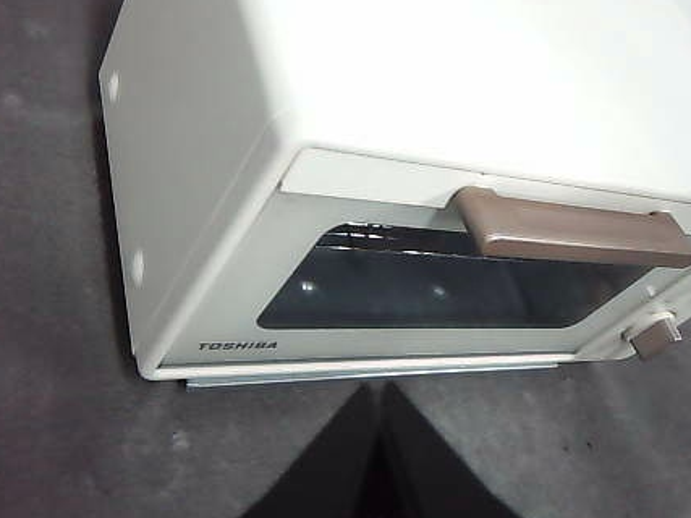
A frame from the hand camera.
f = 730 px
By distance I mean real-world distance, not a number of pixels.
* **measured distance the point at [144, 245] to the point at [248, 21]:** 132 millimeters
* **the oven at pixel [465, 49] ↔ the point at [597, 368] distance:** 336 millimeters
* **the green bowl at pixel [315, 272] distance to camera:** can't see any green bowl
